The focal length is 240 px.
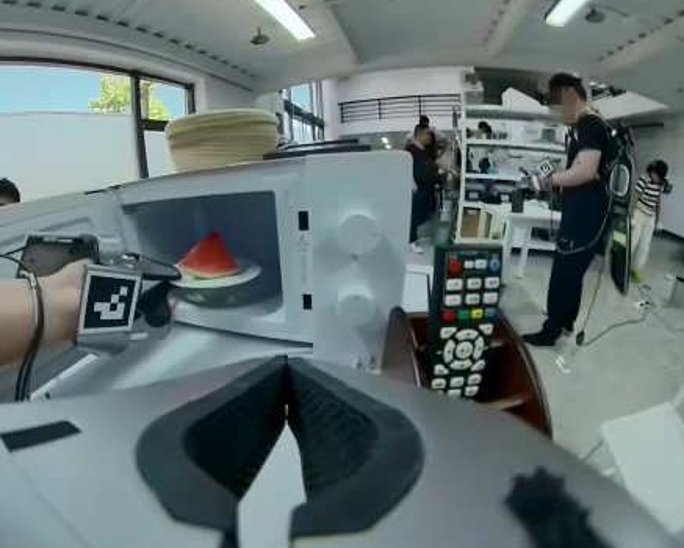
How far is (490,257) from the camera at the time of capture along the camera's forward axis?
15.1 centimetres

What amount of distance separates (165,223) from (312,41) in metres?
3.499

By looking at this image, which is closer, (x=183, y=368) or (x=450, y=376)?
(x=450, y=376)

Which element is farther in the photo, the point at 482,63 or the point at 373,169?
the point at 482,63

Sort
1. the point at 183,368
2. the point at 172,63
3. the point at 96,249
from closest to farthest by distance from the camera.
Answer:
the point at 96,249 → the point at 183,368 → the point at 172,63

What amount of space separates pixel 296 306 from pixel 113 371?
282 mm

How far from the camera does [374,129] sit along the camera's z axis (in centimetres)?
421.3

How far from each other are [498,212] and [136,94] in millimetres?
4037

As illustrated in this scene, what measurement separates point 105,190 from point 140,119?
3031 mm

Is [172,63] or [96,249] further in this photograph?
[172,63]

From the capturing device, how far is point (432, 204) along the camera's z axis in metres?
3.109

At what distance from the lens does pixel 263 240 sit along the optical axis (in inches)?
19.90

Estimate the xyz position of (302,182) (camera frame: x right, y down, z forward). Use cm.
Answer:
(-3.8, -9.4, 22.9)

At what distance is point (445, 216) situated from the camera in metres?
3.369

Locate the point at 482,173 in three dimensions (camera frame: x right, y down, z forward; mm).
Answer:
(2080, -1368, 3078)

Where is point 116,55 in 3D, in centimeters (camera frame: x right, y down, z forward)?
(-221.9, -222.9, 108.8)

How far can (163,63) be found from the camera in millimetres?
1614

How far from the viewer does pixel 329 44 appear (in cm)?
237.6

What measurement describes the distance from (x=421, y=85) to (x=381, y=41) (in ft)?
5.860

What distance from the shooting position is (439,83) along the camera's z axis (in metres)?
3.564

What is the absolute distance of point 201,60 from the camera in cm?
200.2

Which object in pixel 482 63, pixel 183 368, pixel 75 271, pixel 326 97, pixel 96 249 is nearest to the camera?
pixel 75 271

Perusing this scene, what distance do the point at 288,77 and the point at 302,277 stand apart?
4174 millimetres
